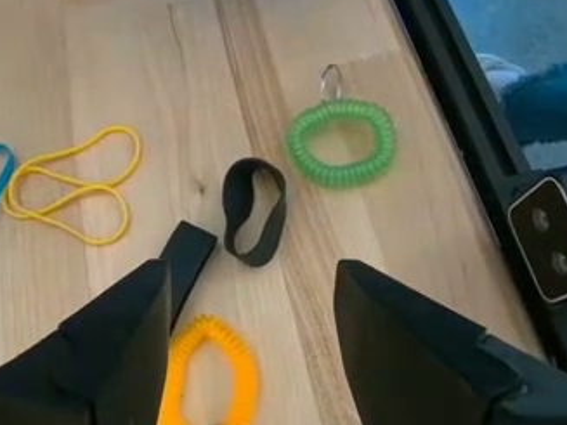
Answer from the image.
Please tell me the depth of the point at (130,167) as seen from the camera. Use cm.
29.1 cm, roughly.

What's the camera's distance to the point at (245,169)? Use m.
Looks like 0.279 m.

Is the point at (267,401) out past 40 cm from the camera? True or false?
False

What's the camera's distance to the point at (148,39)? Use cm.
The depth is 32.4 cm.

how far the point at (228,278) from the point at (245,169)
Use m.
Approximately 0.054 m.

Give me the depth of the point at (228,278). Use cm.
About 27.0 cm from the camera.

